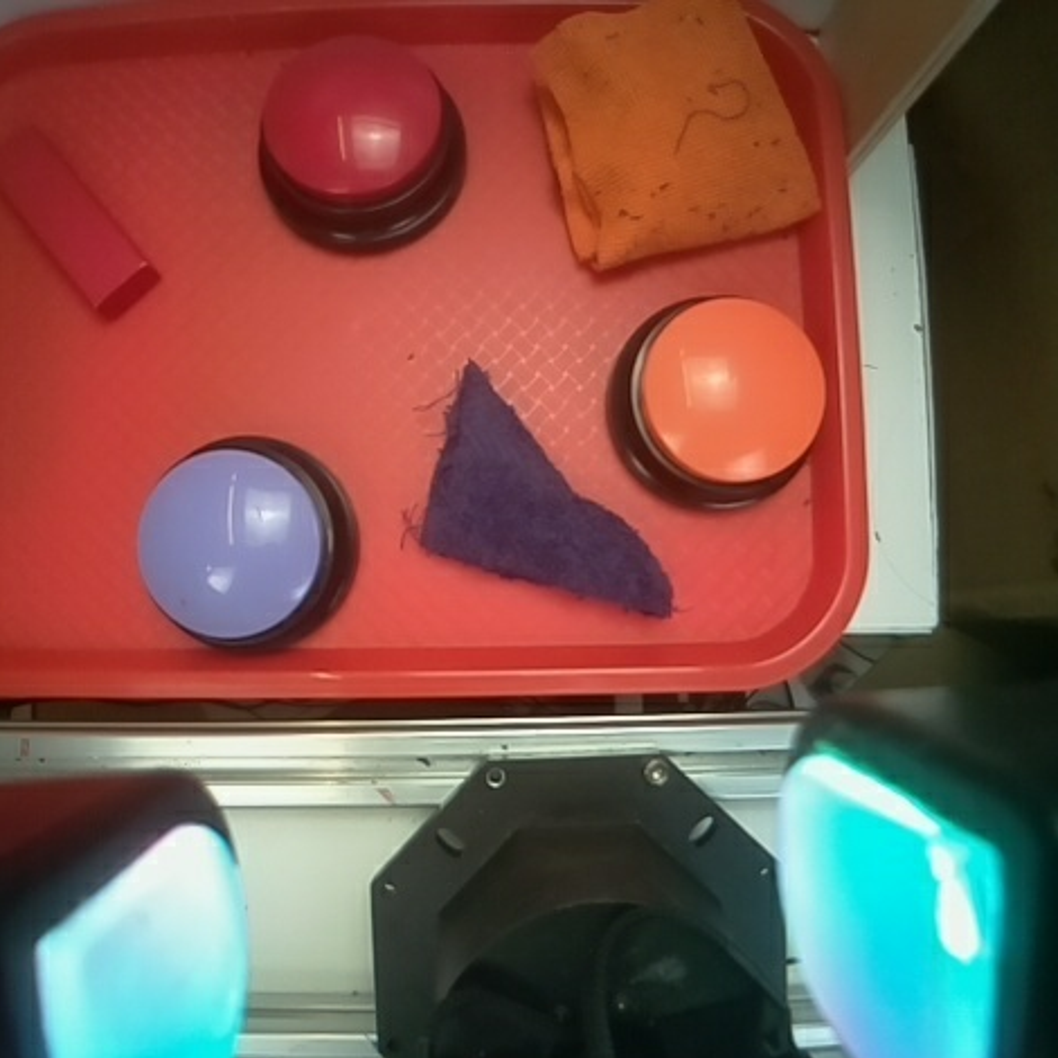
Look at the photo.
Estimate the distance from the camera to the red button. 0.273 metres.
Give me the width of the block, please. 0.030 metres.
